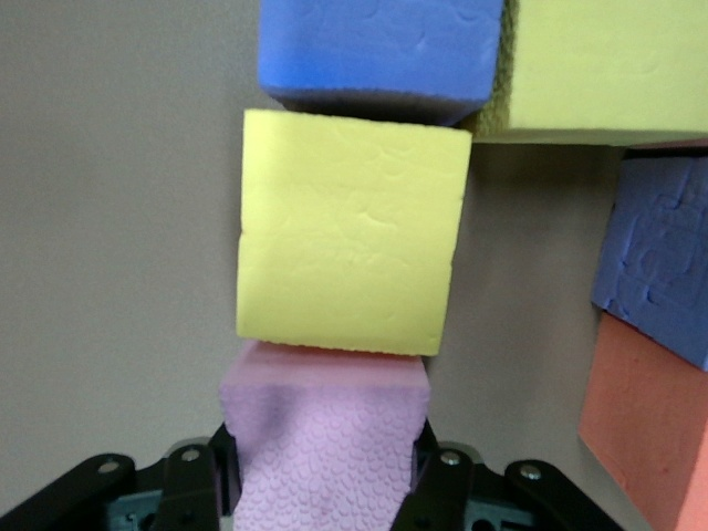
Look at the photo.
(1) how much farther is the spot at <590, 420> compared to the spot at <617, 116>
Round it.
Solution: Approx. 0.08 metres.
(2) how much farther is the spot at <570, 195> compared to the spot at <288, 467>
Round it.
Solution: Approx. 0.04 metres.
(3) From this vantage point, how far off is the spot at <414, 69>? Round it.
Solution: Approx. 0.10 metres.
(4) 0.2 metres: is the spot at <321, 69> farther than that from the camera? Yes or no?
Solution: No.
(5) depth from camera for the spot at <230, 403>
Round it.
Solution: Approx. 0.12 metres.
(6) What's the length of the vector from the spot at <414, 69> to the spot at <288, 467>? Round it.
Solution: Approx. 0.11 metres.
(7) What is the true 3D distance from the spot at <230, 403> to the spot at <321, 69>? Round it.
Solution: Approx. 0.09 metres.
